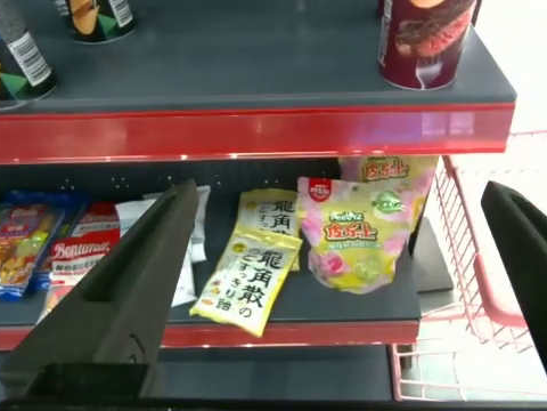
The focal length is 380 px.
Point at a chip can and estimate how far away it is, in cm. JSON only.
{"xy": [426, 24], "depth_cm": 27.3}
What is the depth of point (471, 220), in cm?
48.2
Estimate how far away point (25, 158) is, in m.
0.315
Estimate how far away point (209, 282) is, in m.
0.643
